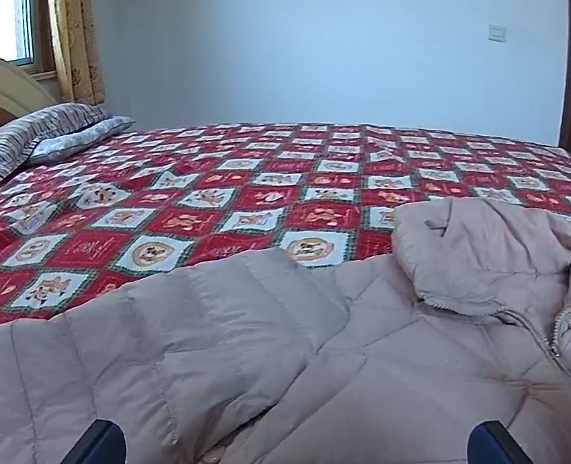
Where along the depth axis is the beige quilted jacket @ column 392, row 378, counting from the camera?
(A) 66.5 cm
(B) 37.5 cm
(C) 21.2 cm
C

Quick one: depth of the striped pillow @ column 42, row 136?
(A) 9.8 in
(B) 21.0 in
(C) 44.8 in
C

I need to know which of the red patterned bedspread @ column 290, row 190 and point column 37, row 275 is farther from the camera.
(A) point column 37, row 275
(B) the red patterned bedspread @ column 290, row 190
B

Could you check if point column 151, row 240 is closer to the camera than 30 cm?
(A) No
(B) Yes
A

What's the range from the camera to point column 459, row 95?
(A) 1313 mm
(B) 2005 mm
B

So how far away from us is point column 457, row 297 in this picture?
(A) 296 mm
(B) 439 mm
A

